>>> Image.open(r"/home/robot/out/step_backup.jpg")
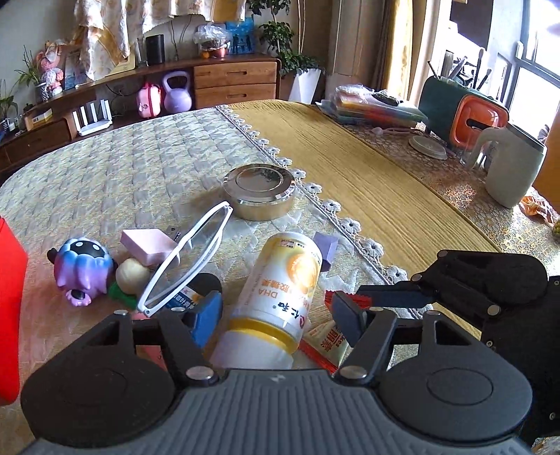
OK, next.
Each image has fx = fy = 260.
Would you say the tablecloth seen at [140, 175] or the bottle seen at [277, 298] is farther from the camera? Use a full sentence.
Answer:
Of the tablecloth seen at [140, 175] and the bottle seen at [277, 298], the more distant from the viewpoint is the tablecloth.
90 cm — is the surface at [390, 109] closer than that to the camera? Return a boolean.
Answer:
true
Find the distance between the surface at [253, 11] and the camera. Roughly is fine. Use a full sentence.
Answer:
Relative to the camera, the surface at [253, 11] sits at a depth of 119 cm.
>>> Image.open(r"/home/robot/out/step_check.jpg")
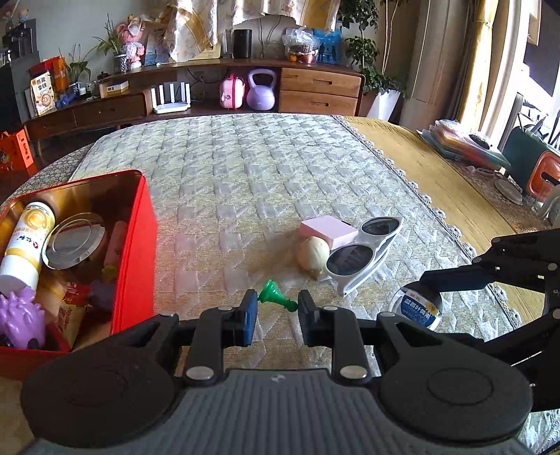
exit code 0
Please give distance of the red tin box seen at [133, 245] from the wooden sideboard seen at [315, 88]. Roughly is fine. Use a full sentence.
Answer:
Measured point to point, the red tin box seen at [133, 245] and the wooden sideboard seen at [315, 88] are 155 cm apart.
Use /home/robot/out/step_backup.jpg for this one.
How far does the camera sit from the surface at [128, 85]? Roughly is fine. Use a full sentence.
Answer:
Along the camera's viewing axis, the surface at [128, 85] is 137 cm out.
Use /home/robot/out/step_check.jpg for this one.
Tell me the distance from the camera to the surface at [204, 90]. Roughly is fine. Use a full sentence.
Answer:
Along the camera's viewing axis, the surface at [204, 90] is 160 cm out.
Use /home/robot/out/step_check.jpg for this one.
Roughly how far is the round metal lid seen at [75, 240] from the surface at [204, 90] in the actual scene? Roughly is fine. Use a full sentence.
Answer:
Between the round metal lid seen at [75, 240] and the surface at [204, 90], the distance is 177 cm.
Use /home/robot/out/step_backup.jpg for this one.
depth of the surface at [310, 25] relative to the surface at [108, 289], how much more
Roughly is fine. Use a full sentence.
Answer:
Compared with the surface at [108, 289], the surface at [310, 25] is farther from the lens by 115 cm.
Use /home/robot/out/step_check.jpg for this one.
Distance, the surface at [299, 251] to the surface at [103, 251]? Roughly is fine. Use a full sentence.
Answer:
The surface at [299, 251] and the surface at [103, 251] are 17 cm apart.
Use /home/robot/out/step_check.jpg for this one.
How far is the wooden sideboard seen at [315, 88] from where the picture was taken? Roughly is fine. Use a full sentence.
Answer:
As far as I can tell, the wooden sideboard seen at [315, 88] is 139 cm from the camera.
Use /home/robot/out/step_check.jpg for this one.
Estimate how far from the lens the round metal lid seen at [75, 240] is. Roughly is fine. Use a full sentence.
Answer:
The distance between the camera and the round metal lid seen at [75, 240] comes out to 19 cm.
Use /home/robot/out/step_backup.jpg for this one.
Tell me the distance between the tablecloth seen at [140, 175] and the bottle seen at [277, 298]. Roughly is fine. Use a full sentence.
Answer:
The tablecloth seen at [140, 175] and the bottle seen at [277, 298] are 27 cm apart.
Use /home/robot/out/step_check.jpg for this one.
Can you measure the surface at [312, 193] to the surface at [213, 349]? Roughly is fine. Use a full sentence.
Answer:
The actual distance between the surface at [312, 193] and the surface at [213, 349] is close to 26 cm.
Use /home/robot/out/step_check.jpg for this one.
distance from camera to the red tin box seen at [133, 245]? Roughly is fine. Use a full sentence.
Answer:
The depth at the red tin box seen at [133, 245] is 16 cm.
